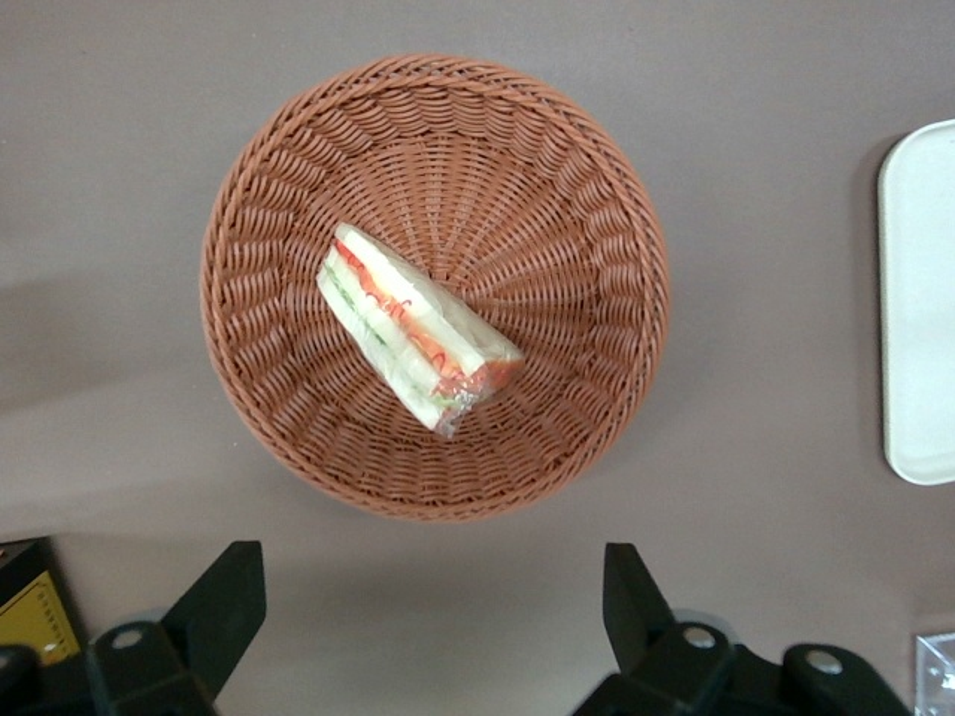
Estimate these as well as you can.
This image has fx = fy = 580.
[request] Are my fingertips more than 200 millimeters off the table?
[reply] Yes.
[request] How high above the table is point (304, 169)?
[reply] Approximately 31 millimeters.
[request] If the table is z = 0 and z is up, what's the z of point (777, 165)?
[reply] Approximately 0 millimeters.
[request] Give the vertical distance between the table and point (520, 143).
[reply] Approximately 26 millimeters.
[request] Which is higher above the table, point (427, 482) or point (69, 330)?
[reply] Point (427, 482).
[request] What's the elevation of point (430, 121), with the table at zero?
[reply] Approximately 24 millimeters.
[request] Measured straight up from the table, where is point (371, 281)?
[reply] Approximately 69 millimeters.
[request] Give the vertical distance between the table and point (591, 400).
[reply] Approximately 39 millimeters.
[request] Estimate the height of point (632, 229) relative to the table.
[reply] Approximately 54 millimeters.
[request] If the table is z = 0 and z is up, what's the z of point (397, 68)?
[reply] Approximately 59 millimeters.
